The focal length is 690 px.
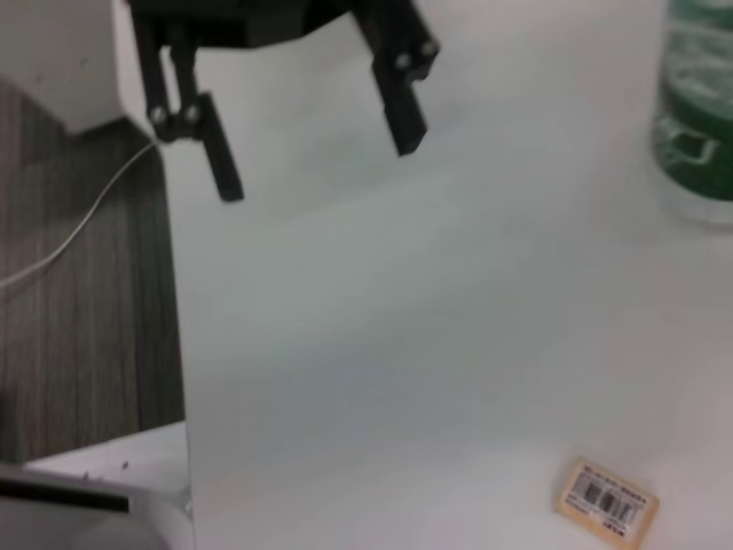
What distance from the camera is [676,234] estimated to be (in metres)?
0.293

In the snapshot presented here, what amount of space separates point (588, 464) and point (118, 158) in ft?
4.828

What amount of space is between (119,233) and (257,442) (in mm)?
1265

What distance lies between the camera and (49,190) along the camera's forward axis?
156.4 cm

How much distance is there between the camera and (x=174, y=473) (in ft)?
2.531

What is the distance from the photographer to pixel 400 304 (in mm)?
315

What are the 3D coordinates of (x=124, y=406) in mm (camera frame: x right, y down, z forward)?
(-468, 242, 1307)

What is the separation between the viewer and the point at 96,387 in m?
1.339

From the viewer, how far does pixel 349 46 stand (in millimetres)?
380

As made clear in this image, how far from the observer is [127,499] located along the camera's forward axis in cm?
68.2

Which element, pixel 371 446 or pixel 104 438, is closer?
pixel 371 446

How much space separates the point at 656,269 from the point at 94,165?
1487 mm

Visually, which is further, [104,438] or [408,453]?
[104,438]

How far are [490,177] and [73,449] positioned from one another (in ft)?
3.972

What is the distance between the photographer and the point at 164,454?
791mm

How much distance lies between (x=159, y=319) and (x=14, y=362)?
326 mm

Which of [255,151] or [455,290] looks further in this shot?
[255,151]

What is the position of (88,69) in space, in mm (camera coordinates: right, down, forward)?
(-578, -420, 1418)

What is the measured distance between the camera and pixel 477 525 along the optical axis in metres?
0.270

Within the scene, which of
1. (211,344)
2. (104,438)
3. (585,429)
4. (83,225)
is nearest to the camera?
(585,429)

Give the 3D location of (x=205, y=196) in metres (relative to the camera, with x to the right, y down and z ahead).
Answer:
(-0.089, -0.042, 0.368)

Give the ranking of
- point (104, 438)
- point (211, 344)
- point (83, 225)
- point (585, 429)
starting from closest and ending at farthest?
point (585, 429) → point (211, 344) → point (104, 438) → point (83, 225)

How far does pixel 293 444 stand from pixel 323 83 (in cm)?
19.2
